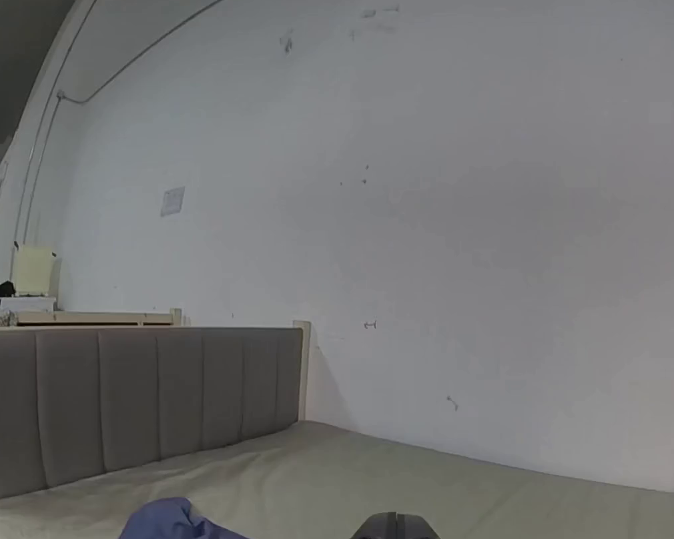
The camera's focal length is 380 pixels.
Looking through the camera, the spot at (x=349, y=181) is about 1.49 metres away.
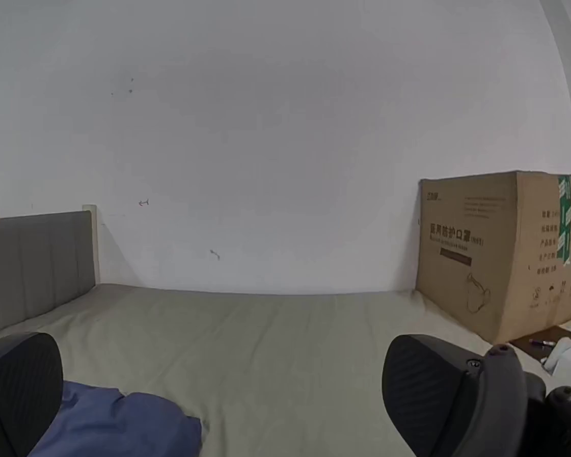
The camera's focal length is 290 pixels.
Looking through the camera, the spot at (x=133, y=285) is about 1.22 metres away.
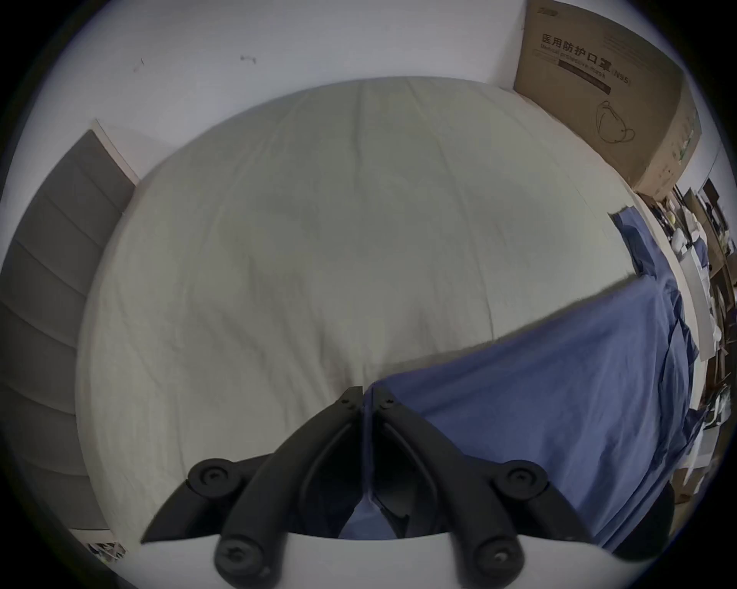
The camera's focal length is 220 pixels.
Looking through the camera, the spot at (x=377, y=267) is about 0.16 metres away.
